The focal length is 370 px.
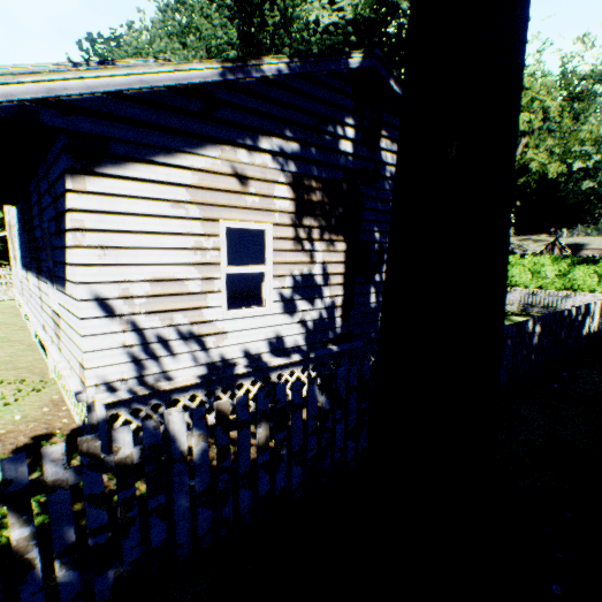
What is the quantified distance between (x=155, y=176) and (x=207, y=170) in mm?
821

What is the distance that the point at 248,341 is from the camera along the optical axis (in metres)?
6.58

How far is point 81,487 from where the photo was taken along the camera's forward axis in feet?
15.6

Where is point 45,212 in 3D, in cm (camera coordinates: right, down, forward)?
(-453, -155, 659)

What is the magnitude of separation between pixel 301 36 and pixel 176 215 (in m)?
20.4

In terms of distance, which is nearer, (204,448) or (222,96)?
(204,448)

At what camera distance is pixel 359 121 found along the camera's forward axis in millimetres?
7809

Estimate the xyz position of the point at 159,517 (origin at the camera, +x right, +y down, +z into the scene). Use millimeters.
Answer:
(-1325, 2024, 3323)

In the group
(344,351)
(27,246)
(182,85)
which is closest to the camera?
(182,85)

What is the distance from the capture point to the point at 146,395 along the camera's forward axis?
560 cm

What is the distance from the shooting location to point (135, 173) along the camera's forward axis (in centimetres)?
515

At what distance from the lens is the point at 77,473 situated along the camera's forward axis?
114 inches

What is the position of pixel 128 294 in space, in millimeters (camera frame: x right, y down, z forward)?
(-2452, -88, 5218)

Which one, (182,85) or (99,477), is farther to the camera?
(182,85)

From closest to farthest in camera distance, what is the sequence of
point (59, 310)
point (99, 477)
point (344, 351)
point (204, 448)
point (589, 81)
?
point (99, 477), point (204, 448), point (59, 310), point (344, 351), point (589, 81)

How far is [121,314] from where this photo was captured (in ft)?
17.0

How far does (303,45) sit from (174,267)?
72.1 feet

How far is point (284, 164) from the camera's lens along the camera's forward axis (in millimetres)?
6720

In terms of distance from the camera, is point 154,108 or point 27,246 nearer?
point 154,108

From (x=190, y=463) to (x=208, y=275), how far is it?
2.88 meters

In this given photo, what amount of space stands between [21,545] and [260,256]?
16.3 metres

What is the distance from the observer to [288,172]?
267 inches

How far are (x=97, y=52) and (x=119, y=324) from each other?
32.2m
